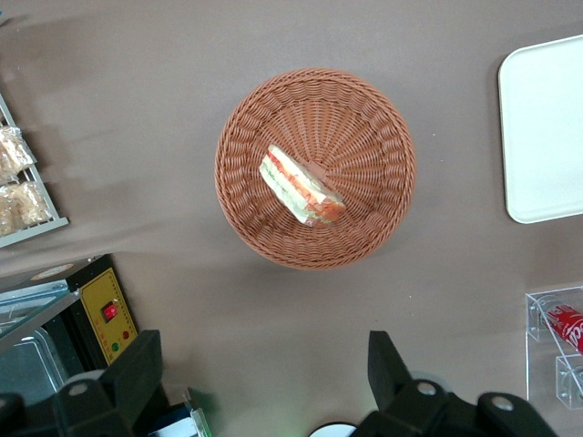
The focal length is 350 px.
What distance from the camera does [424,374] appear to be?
647 mm

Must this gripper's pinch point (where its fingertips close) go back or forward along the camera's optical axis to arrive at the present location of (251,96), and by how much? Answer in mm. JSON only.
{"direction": "forward", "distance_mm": 326}

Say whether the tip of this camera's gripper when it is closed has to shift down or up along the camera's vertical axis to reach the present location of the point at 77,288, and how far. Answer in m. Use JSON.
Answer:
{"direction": "down", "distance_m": 0.043}

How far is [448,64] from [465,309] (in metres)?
0.405

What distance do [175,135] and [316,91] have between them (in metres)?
0.232

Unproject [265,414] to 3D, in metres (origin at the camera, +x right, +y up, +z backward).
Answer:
(-0.055, -0.372, -0.682)

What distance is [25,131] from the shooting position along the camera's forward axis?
1.860 ft

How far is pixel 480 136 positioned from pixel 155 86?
50.7 centimetres

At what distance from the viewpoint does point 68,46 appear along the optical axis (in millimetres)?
534

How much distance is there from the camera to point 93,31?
527 millimetres

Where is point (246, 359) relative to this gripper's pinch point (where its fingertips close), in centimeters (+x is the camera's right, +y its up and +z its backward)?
(-7.6, -20.0, -49.1)

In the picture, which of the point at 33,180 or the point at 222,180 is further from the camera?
the point at 33,180

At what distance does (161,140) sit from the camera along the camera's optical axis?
56.3cm

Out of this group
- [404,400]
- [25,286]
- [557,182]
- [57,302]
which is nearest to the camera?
[404,400]

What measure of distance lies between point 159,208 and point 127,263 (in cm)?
11.9

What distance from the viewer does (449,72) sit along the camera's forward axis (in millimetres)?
521

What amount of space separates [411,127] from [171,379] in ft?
2.040

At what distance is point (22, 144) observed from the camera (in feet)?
1.801

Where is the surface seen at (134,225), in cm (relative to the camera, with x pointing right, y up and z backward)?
(-27.2, -0.4, -59.9)

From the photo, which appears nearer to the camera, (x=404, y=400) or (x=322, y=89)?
(x=404, y=400)

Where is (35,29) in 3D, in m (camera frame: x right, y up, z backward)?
(-0.388, 0.291, -0.530)

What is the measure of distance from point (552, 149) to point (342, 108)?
1.083ft

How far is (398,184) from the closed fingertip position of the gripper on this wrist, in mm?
413

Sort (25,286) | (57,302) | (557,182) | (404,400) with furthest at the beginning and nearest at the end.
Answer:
(557,182), (25,286), (57,302), (404,400)

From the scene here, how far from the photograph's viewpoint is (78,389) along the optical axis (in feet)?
0.340

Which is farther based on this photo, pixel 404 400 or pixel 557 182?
pixel 557 182

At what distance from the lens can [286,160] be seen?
1.640 ft
